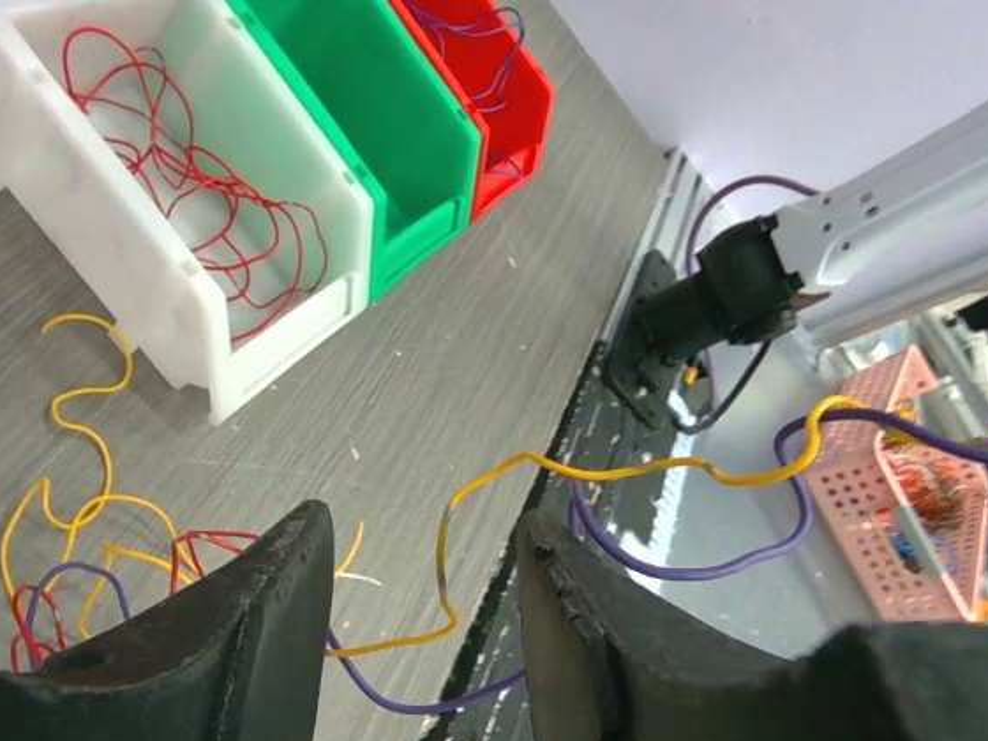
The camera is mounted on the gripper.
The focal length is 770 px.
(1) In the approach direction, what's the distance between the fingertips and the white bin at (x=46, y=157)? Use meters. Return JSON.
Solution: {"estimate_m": 0.201}
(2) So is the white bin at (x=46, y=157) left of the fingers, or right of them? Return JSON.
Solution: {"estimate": "left"}
